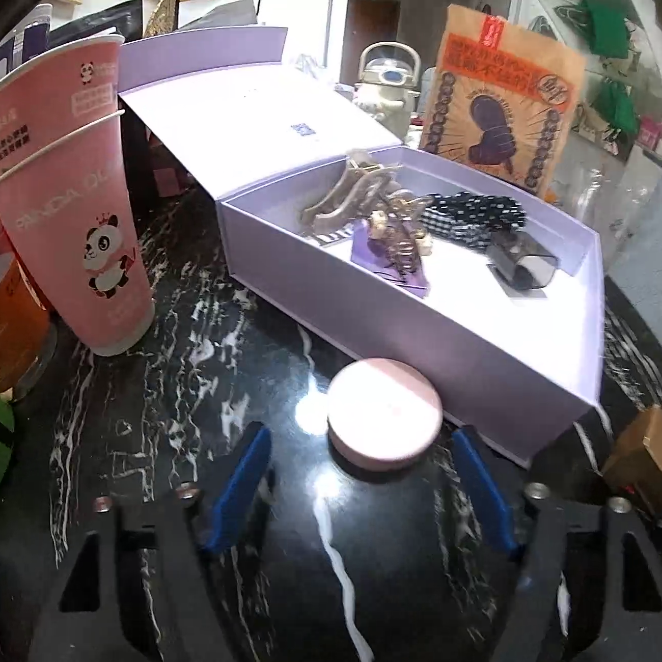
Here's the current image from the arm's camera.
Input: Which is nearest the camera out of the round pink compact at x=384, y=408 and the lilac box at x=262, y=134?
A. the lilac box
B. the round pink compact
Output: B
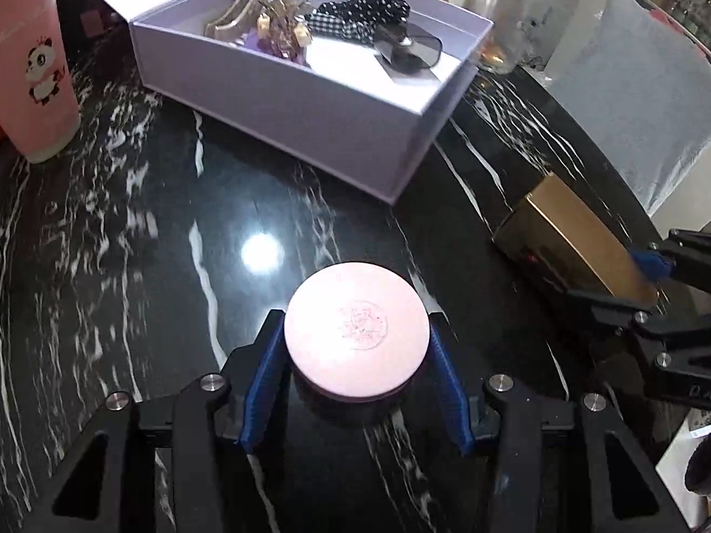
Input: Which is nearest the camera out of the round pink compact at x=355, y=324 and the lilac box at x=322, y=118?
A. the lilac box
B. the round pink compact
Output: B
